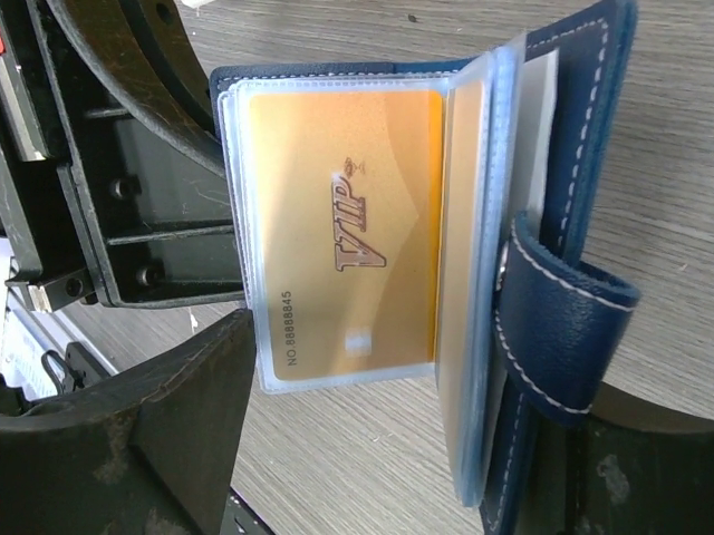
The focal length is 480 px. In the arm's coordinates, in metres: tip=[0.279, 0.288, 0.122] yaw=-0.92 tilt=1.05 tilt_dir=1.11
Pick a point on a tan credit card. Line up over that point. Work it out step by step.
Tan credit card: at (344, 145)
Going straight down, the gripper lands at: (362, 323)
Gap right in the image ≈ 0.018 m, ignoring height (the point only appears left of the landing spot because of the viewpoint)
Gap up in the image ≈ 0.047 m
Image right, in the arm's axes = (cos(yaw), sin(yaw)) = (cos(-0.92), sin(-0.92)) = (0.606, -0.796)
Image up, in the arm's axes = (-sin(yaw), cos(yaw)) = (0.796, 0.606)
Move = gap right × image right + gap up × image up = 0.018 × (0.606, -0.796) + 0.047 × (0.796, 0.606) = (0.048, 0.014) m
Goal = tip + move = (0.279, 0.288) + (0.048, 0.014) = (0.327, 0.302) m
Distance to move = √(0.048² + 0.014²) = 0.050 m
Lined up before moving (within 0.02 m)? 0.050 ≥ 0.02, so no
